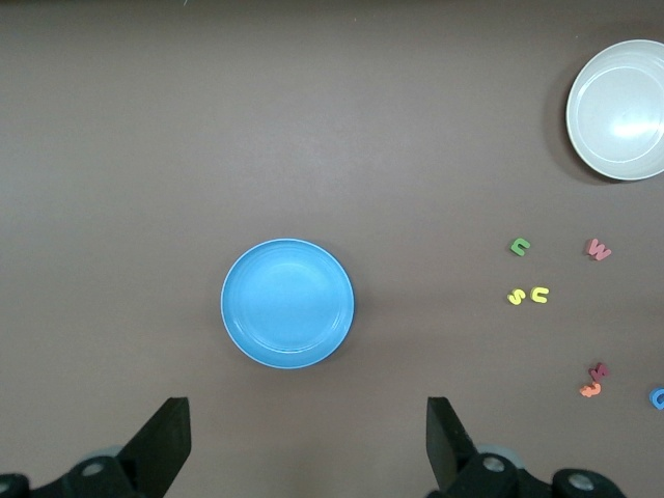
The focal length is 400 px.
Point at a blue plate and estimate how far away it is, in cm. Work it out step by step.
Location: (286, 291)
Edges: (221, 303), (353, 303)
Apparent size = 353 − 221 = 132 px
Actual size ≈ 19.7 cm
Distance = focal length × actual size / apparent size = 400 × 19.7 / 132 = 59.7 cm
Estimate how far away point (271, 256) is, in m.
0.609
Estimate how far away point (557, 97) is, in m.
0.598
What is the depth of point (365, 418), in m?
0.642
